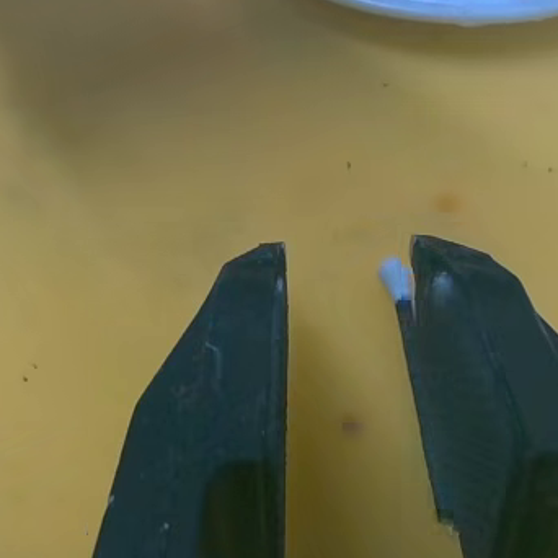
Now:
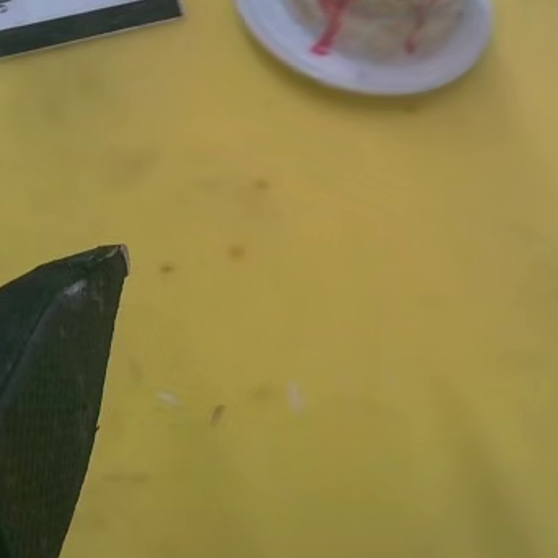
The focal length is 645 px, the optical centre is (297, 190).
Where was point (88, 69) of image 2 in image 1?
[74, 113]
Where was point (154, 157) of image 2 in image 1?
[239, 213]
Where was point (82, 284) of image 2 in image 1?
on the gripper
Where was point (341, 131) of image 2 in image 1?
[513, 91]
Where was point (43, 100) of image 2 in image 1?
[7, 179]
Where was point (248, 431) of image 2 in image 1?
out of view
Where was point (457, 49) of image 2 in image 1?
out of view
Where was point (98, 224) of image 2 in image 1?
hidden
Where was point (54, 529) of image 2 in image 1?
on the gripper
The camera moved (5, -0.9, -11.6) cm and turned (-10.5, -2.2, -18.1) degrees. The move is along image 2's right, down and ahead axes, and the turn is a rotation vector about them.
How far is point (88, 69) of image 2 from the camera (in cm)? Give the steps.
In image 1: (74, 113)
Lens distortion: small
Corrected for the turn = (74, 113) rotated by (10.5, 2.2, 18.1) degrees = (146, -73)
Shift in y = -73 - 69 = -142 px
Pixels from centre = -73 - 190 = -263 px
Depth = (focal length · move down - pixels from centre · move ahead) / shift = (645 · (-0.9) - (-263) · (-11.6)) / (-142) = (-580.5 - 3050.8) / (-142) = -3631.3 / (-142) = 25.6 cm
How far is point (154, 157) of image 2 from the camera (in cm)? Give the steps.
In image 1: (239, 213)
Lens distortion: small
Corrected for the turn = (239, 213) rotated by (10.5, 2.2, 18.1) degrees = (277, 81)
Shift in x = 277 - 154 = 123 px
Pixels from centre = 277 - 297 = -20 px
Depth = (focal length · move right - pixels from centre · move ahead) / shift = (645 · 5 - (-20) · (-11.6)) / 123 = (3225 - 232) / 123 = 2993 / 123 = 24.3 cm
